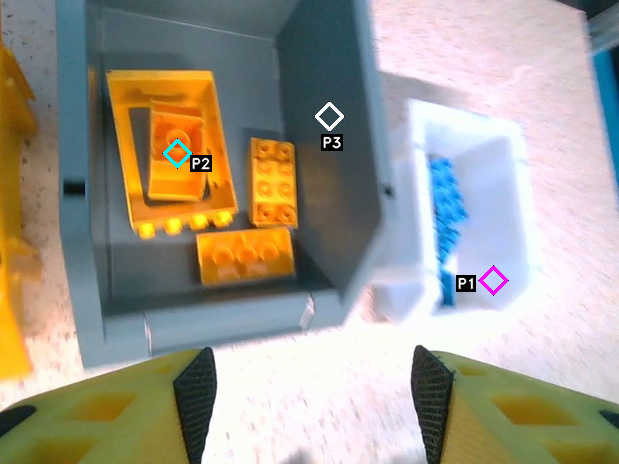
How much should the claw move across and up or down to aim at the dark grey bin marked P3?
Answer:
right: 0.3 in, then up: 1.1 in
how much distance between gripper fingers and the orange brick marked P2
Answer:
7.0 in
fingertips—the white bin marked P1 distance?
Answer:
11.2 in
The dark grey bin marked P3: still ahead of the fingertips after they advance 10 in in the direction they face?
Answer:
nope
